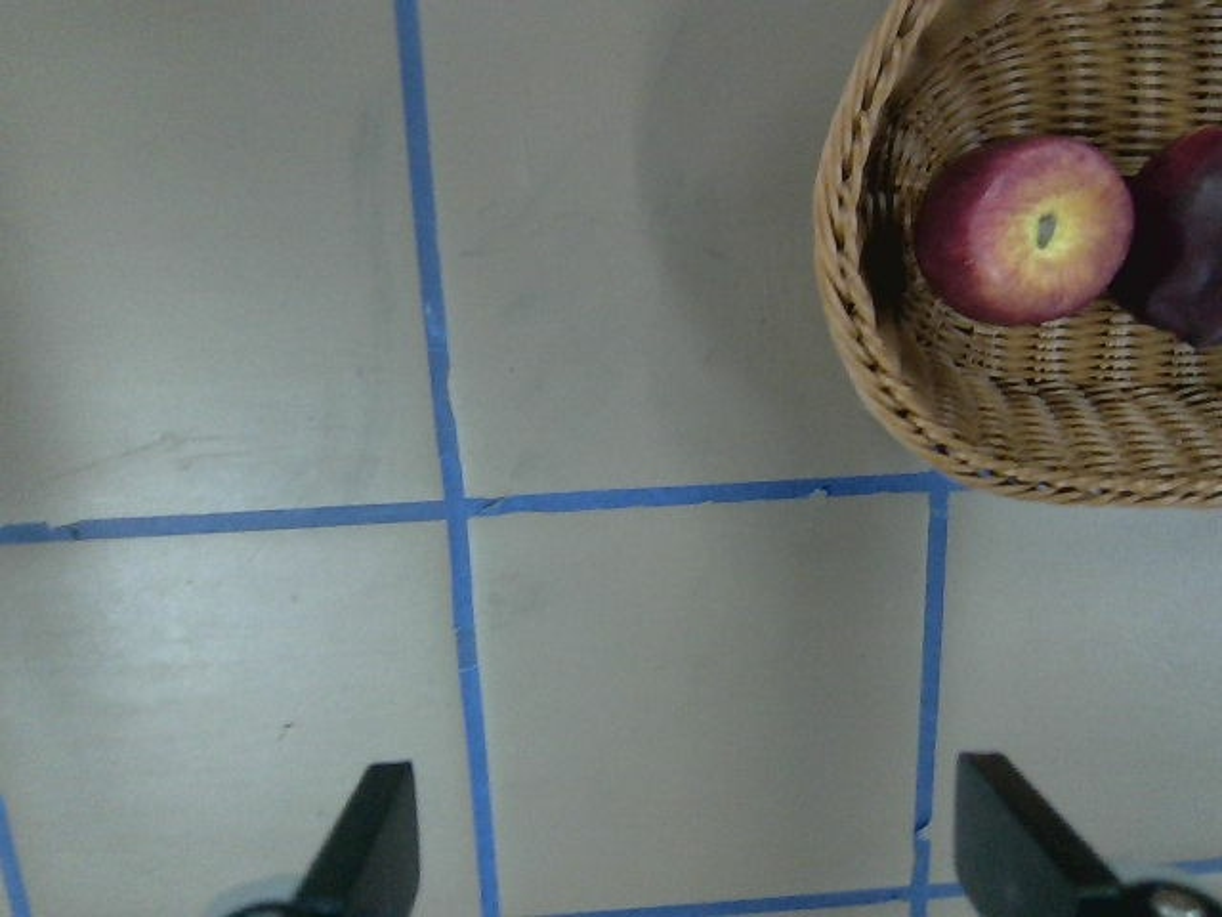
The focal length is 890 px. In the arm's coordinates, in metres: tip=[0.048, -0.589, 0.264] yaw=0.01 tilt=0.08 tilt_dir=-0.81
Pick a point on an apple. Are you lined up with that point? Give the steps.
Apple: pixel (1024, 220)
Going straight down, the gripper lands at: (609, 484)
Gap right in the picture ≈ 0.154 m
Gap up in the picture ≈ 0.111 m
Picture right, in the arm's axes = (cos(yaw), sin(yaw)) = (cos(0.01), sin(0.01)) = (1.000, 0.010)
Picture up, in the arm's axes = (-sin(yaw), cos(yaw)) = (-0.010, 1.000)
Move = gap right × picture right + gap up × picture up = 0.154 × (1.000, 0.010) + 0.111 × (-0.010, 1.000) = (0.153, 0.113) m
New position = tip + move = (0.048, -0.589) + (0.153, 0.113) = (0.201, -0.476) m
Length of the move = √(0.153² + 0.113²) = 0.190 m
Lined up (within 0.02 m)? 0.190 ≥ 0.02, so no
